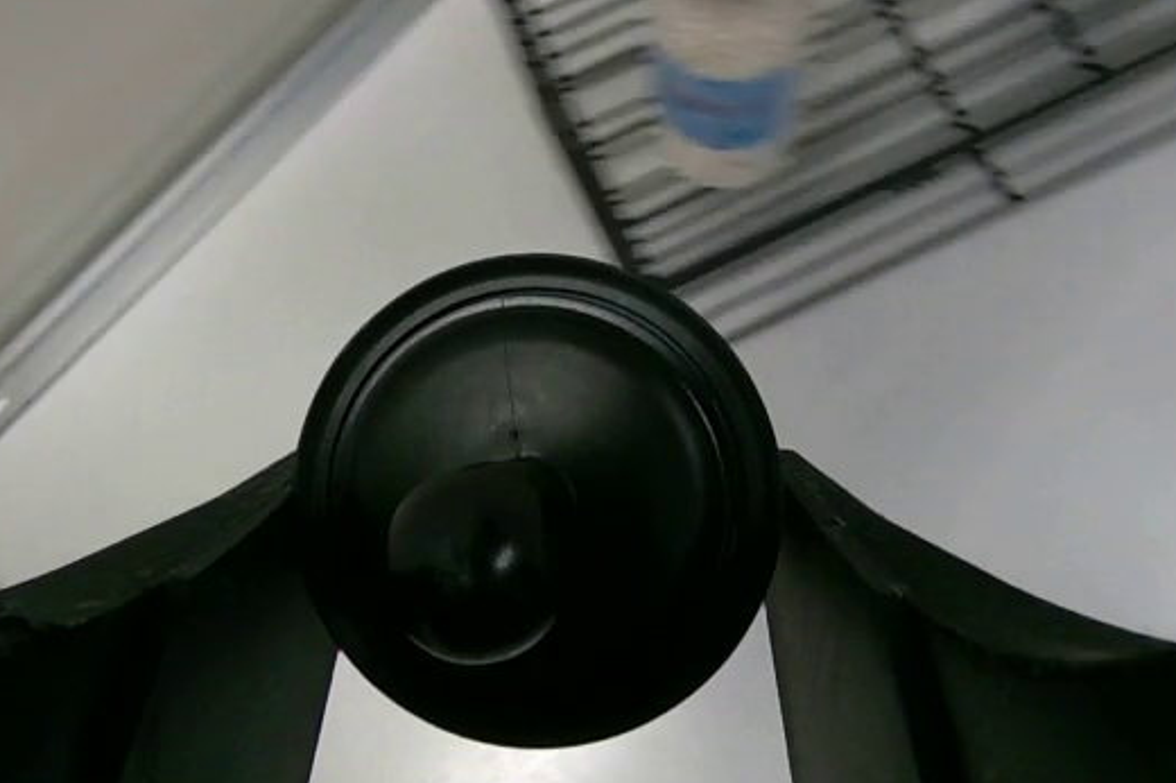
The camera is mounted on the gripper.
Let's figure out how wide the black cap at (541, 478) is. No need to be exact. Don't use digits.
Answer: Six centimetres
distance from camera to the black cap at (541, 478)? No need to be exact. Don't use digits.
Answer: Ten centimetres
